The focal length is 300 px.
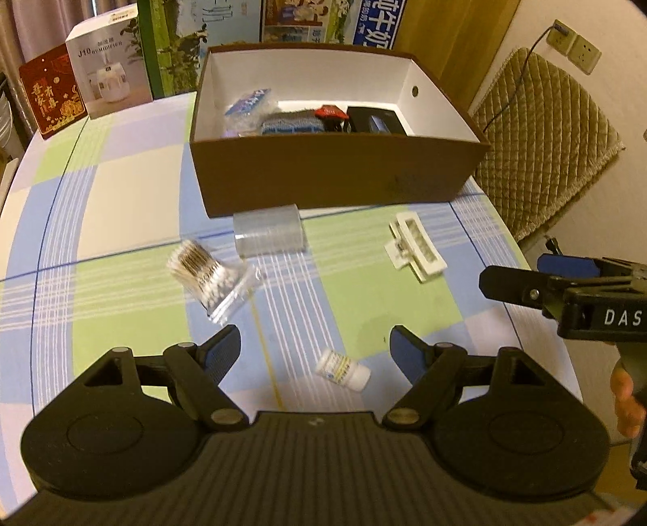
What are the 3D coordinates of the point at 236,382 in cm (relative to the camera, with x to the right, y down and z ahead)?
(-7.4, 11.7, 25.8)

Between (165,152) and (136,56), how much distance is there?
0.650 feet

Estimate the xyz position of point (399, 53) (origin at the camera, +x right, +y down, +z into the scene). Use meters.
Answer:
(0.142, -0.343, 0.411)

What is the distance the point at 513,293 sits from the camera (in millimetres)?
135

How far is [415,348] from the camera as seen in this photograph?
11.0cm

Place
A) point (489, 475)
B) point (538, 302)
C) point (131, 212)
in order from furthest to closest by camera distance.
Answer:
point (131, 212) → point (538, 302) → point (489, 475)

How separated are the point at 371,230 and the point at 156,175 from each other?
300 millimetres

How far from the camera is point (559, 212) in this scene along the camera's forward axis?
2.106 feet

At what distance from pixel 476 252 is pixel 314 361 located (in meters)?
0.262

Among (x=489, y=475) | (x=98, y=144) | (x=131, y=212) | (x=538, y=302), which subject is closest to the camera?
(x=489, y=475)

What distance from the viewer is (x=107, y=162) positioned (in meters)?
0.367

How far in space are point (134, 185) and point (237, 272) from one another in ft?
0.693

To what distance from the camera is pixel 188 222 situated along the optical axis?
13.26 inches

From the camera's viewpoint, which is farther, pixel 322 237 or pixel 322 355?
pixel 322 237

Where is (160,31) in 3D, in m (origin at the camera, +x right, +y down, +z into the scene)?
(-0.248, -0.360, 0.333)

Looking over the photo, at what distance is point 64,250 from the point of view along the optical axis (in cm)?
29.0

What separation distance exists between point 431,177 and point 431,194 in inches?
1.67

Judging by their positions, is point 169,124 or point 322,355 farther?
point 169,124

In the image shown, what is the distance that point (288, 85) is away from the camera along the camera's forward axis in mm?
444

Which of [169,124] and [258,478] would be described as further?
[169,124]

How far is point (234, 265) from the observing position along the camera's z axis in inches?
12.58

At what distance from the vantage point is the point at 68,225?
12.09 inches

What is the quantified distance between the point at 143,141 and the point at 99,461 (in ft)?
1.566
